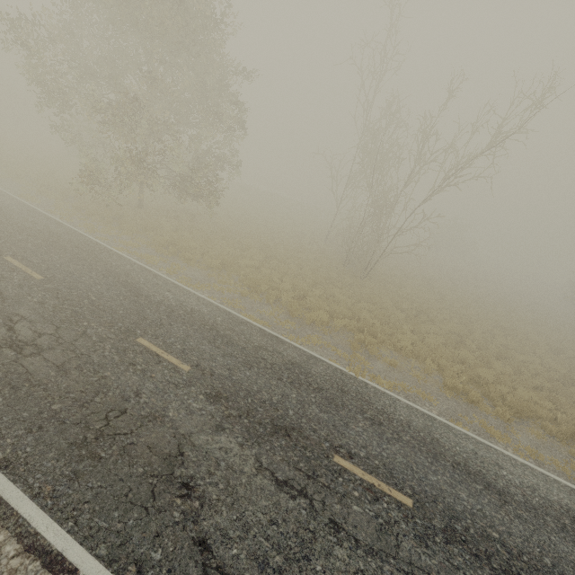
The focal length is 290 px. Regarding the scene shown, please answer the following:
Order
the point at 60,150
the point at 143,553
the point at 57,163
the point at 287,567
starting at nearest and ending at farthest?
the point at 143,553 → the point at 287,567 → the point at 57,163 → the point at 60,150

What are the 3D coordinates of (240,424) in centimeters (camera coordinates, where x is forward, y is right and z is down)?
(644, -106, 307)

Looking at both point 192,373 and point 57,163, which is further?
point 57,163

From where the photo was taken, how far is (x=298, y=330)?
38.0ft

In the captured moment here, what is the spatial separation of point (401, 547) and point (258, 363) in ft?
16.6

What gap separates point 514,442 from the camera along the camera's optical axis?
936 cm

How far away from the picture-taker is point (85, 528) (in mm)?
4188

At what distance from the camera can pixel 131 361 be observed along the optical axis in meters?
7.10

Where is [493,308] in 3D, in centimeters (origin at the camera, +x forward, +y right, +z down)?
(2469, 1771, 181)

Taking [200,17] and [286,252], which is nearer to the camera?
[200,17]

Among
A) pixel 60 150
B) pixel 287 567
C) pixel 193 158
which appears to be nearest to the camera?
pixel 287 567

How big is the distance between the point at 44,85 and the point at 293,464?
20608mm

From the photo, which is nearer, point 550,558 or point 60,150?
point 550,558

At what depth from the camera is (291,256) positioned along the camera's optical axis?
65.5 ft

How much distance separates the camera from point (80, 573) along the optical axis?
12.5 feet

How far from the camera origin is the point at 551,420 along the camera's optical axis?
11.2 meters

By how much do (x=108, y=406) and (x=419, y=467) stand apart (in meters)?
7.16

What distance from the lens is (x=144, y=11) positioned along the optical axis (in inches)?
522

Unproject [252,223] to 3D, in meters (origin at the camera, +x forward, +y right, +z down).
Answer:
(26.31, -3.17, -5.88)

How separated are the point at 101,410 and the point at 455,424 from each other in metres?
9.81
